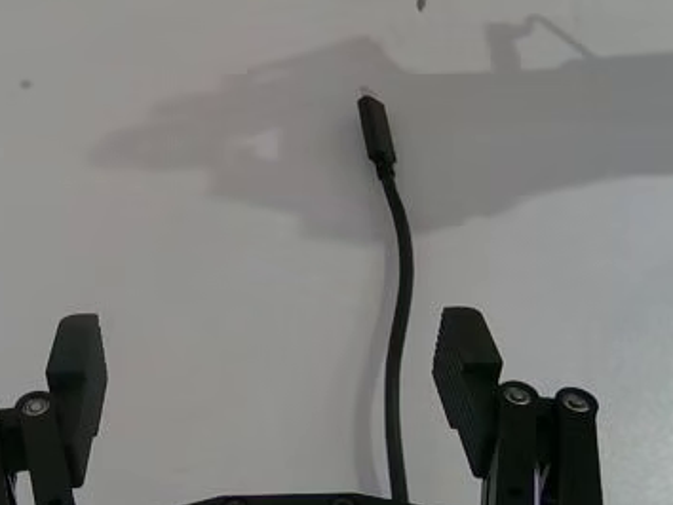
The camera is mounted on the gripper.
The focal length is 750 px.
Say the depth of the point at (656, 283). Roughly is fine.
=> 27 centimeters
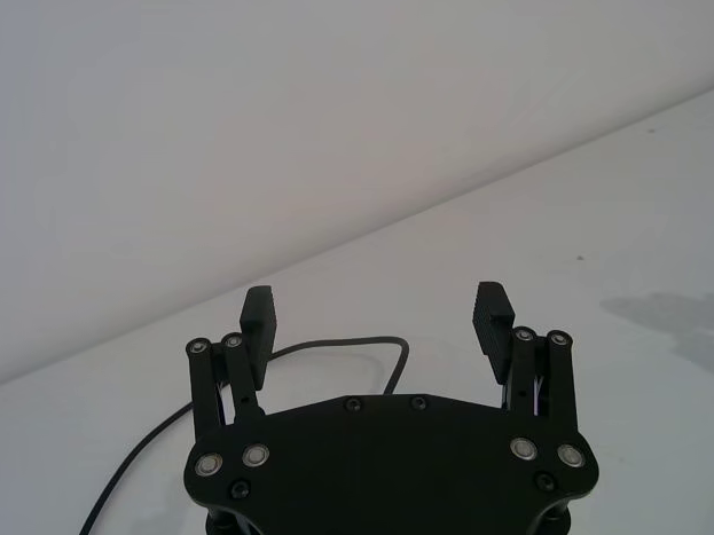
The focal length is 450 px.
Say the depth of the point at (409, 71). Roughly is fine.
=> 47 centimeters
